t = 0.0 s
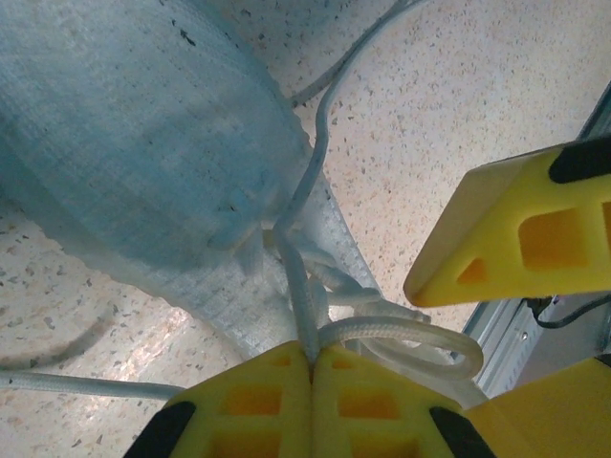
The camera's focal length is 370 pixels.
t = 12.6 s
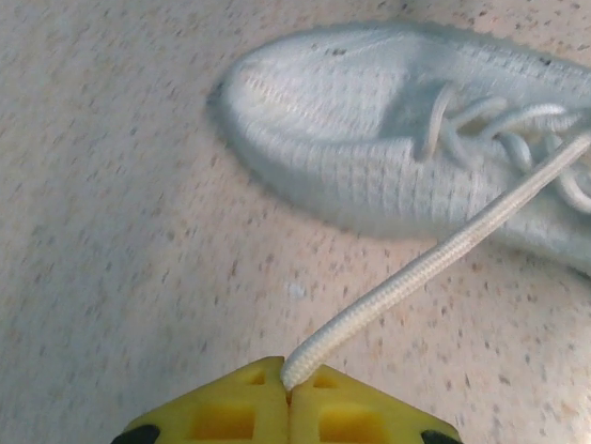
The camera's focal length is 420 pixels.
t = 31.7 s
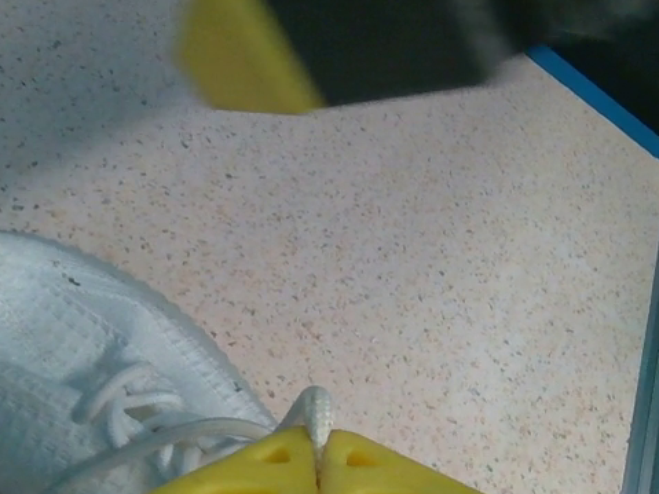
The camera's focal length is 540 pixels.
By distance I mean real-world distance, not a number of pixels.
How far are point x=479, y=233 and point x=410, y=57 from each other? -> 30.0 centimeters
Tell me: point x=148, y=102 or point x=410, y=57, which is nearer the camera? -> point x=410, y=57
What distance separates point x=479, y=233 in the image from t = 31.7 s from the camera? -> 37.9 centimeters
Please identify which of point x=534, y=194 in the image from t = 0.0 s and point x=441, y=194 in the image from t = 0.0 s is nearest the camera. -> point x=534, y=194 in the image from t = 0.0 s
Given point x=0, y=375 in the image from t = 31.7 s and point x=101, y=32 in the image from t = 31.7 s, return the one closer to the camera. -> point x=0, y=375 in the image from t = 31.7 s
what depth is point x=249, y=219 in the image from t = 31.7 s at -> 30.1 centimeters
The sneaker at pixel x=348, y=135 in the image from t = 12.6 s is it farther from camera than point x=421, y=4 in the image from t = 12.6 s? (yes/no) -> no
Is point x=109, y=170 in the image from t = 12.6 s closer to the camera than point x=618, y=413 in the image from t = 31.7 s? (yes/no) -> yes
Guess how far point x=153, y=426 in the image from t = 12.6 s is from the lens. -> 6.3 centimeters
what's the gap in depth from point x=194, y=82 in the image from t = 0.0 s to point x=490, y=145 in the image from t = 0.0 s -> 18.7 centimeters
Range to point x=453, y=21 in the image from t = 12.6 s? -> 19.6 centimeters
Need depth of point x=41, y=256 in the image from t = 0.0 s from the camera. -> 12.0 centimeters
